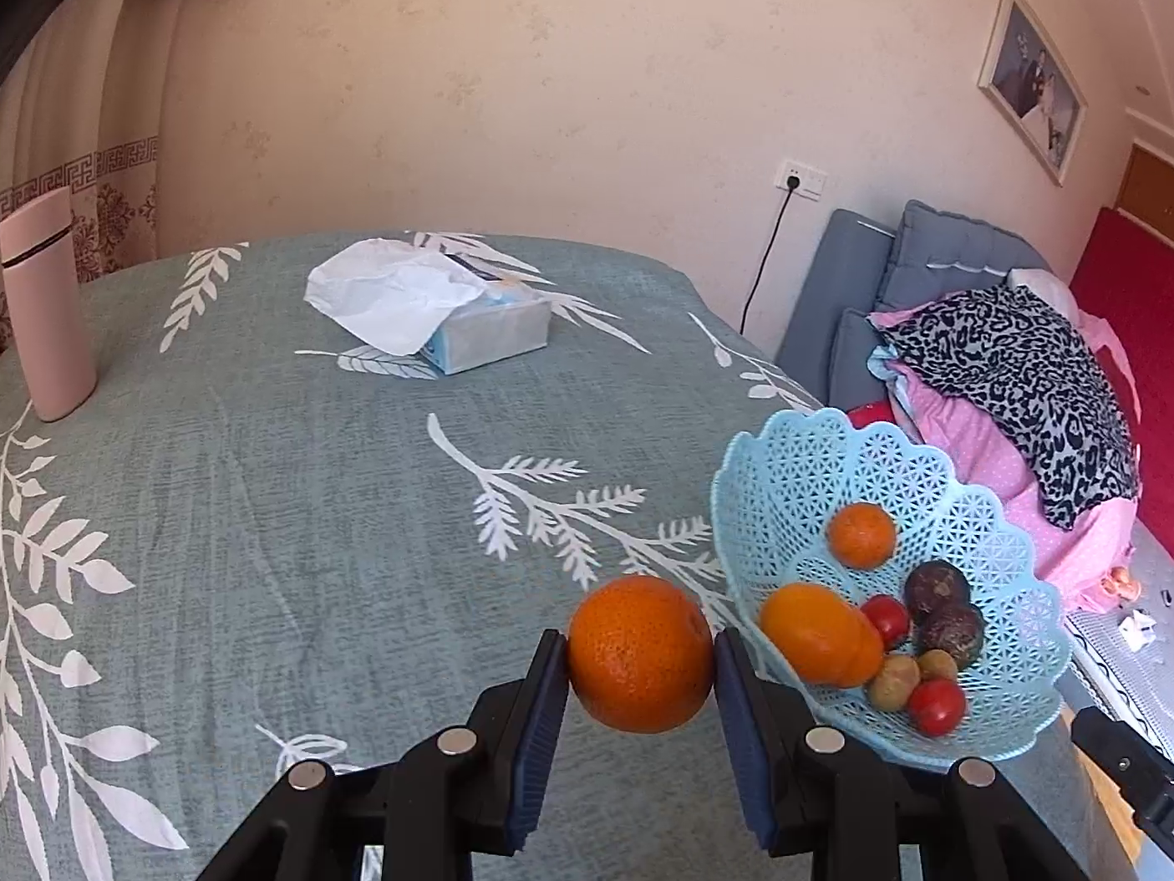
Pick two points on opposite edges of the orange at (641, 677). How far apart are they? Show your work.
Real size: about 3.8 cm
Endpoints: (636, 575), (645, 734)
Size in pixels = sqrt((645 - 636)^2 + (734 - 575)^2) = 159 px
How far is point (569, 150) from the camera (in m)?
0.883
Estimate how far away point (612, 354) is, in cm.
38.2
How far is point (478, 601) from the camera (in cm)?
20.6
